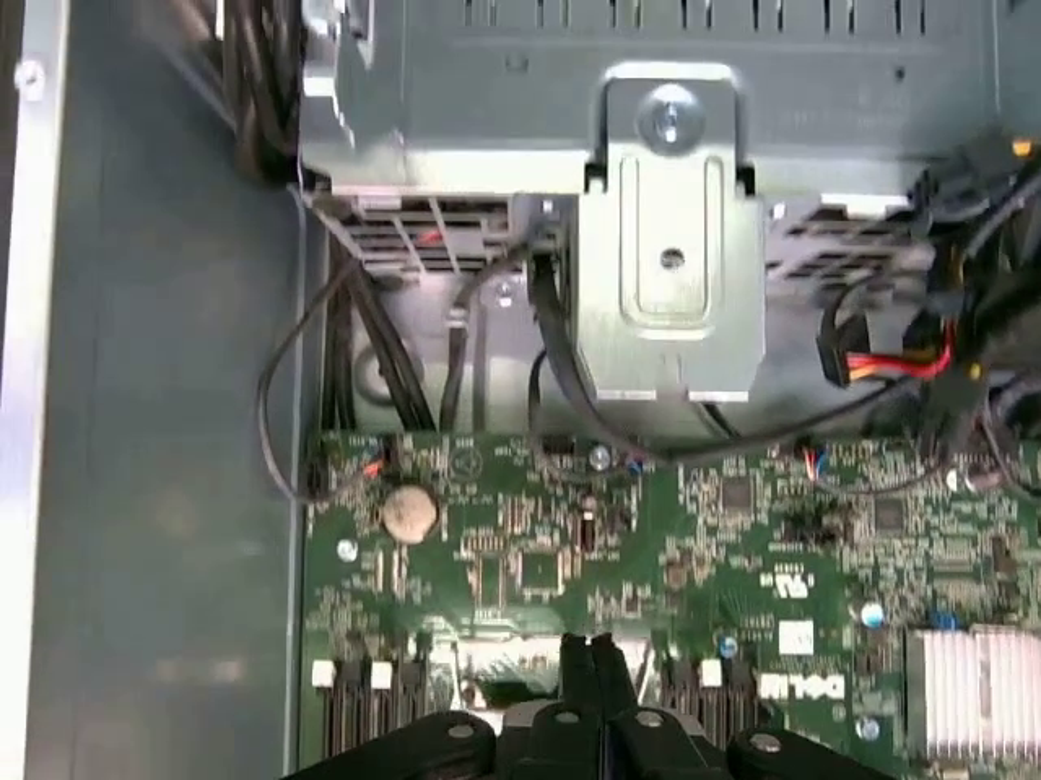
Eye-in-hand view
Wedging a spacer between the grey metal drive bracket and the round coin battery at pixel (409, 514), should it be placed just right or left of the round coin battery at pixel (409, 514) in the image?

right

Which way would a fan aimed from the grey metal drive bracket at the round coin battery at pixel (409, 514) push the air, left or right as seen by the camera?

left

